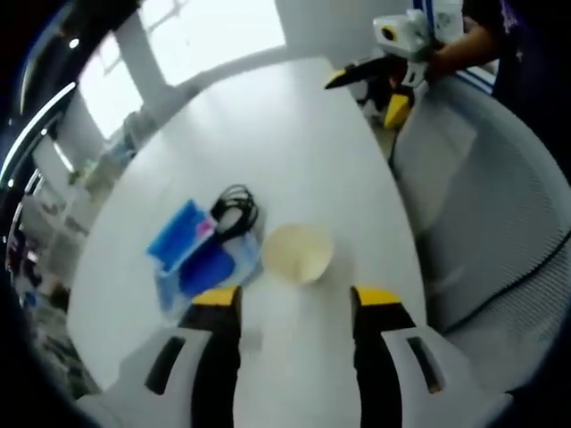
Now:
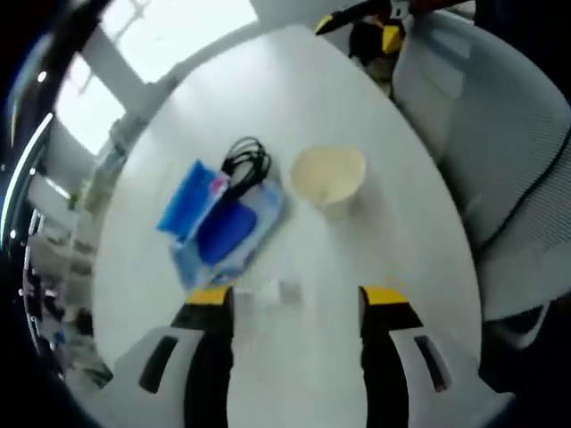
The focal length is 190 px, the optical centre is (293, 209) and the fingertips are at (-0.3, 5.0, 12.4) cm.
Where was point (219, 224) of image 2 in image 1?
[201, 262]
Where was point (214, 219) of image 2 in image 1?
[198, 257]
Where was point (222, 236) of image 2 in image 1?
[202, 274]
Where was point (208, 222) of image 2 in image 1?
[192, 258]
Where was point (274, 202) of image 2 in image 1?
[251, 259]
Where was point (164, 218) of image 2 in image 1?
[155, 244]
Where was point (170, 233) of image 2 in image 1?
[158, 258]
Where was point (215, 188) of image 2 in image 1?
[202, 231]
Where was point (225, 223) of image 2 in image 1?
[207, 263]
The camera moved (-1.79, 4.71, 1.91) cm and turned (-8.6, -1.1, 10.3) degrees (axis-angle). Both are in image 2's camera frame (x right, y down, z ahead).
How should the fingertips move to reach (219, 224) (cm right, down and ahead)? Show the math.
Same point in image 1: (201, 262)
Lens distortion: too large to triangulate
Depth by eye ≈ 26.9 cm
Right of the camera ≈ -11.1 cm
Down from the camera ≈ 2.2 cm
From the fingertips = (right, down, depth) − fingertips = (-11.1, 2.2, 26.9) − (-0.3, 5.0, 12.4) = (-10.8, -2.8, 14.5) cm
Is that point where the fingertips would close? no
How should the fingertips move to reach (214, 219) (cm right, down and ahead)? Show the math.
Same point in image 1: (198, 257)
Lens distortion: too large to triangulate
Depth by eye ≈ 27.3 cm
Right of the camera ≈ -12.0 cm
Down from the camera ≈ 1.5 cm
From the fingertips = (right, down, depth) − fingertips = (-12.0, 1.5, 27.3) − (-0.3, 5.0, 12.4) = (-11.7, -3.5, 14.9) cm
Is that point where the fingertips would close? no
